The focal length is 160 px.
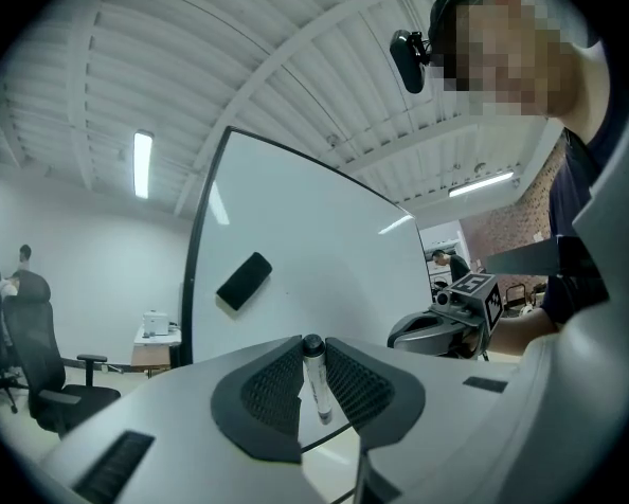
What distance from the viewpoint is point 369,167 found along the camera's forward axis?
6.153ft

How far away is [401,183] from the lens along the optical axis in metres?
2.468

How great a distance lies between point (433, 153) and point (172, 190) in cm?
400.1

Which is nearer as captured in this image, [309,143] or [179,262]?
[309,143]

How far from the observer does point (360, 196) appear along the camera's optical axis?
0.681 metres

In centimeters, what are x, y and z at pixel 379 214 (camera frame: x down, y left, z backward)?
(-18.1, -31.2, -73.1)

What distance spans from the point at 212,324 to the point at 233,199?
280 mm

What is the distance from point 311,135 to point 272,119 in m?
0.466

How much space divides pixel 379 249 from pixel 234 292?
56.6cm

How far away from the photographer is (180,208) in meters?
2.278

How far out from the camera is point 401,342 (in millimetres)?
160

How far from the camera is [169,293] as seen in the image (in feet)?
6.882

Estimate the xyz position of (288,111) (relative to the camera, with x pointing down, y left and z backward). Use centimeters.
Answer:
(-140.4, 25.6, -130.0)

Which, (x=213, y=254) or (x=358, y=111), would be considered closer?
(x=213, y=254)

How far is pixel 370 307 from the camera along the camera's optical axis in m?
0.508

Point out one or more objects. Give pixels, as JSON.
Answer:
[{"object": "marker", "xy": [316, 381]}]

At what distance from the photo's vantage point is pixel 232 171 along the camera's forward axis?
14.55 inches

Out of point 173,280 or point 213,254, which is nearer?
point 213,254
